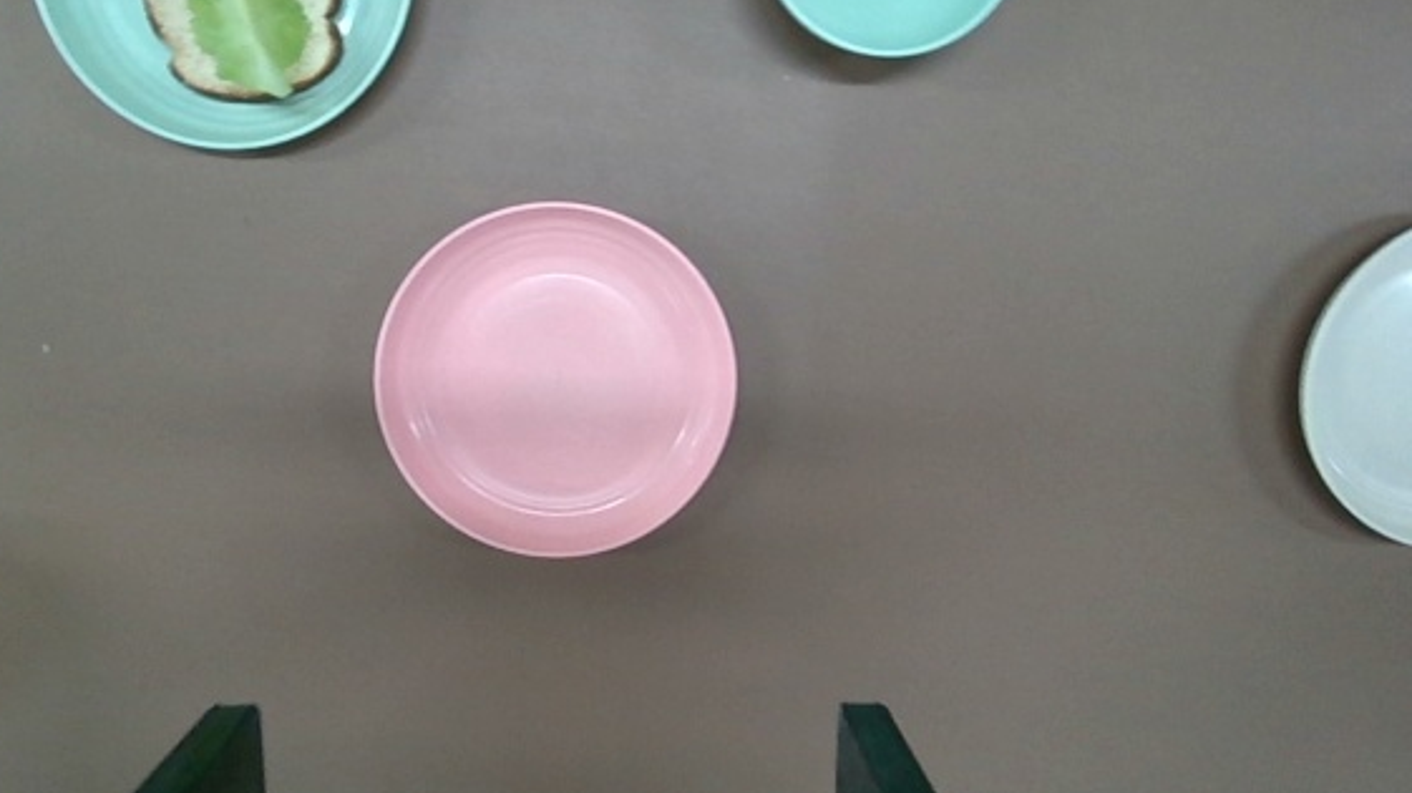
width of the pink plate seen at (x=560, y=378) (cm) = 20
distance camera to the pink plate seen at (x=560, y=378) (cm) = 56
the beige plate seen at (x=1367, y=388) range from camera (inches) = 22
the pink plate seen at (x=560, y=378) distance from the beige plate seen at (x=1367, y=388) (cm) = 46
